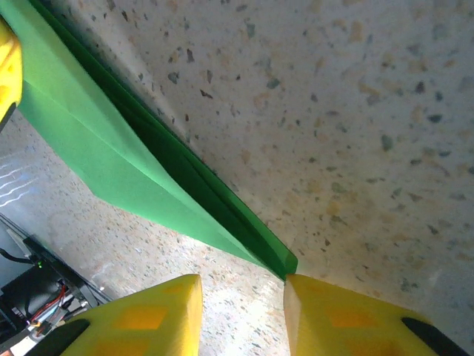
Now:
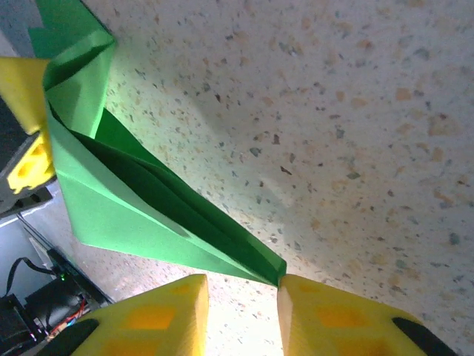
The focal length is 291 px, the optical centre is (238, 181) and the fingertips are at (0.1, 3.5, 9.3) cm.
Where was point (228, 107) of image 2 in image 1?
[137, 25]
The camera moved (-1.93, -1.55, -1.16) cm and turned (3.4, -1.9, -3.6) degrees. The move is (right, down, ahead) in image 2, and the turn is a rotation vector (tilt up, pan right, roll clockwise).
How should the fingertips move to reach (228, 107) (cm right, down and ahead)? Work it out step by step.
Match in image 1: (137, 25)
Lens distortion: small
Corrected for the turn = (137, 25) rotated by (-3.4, 1.9, 3.6) degrees = (160, 43)
Parallax in x = 160 - 228 = -68 px
Pixels from centre = 160 - 238 = -78 px
Depth = (focal length * move right - pixels from centre * move ahead) / parallax = (291 * (-1.93) - (-78) * (-1.16)) / (-68) = (-561.63 - 90.48) / (-68) = -652.11 / (-68) = 9.6 cm
Right of the camera = (x - centre x) * depth / focal length = (228 - 238) * 9.6 / 291 = -0.3 cm
Down from the camera = (y - centre y) * depth / focal length = (107 - 181) * 9.6 / 291 = -2.4 cm
From the fingertips = (right, down, depth) - fingertips = (-0.3, -2.4, 9.6) - (0.1, 3.5, 9.3) = (-0.4, -5.9, 0.3) cm
Between the fingers? no
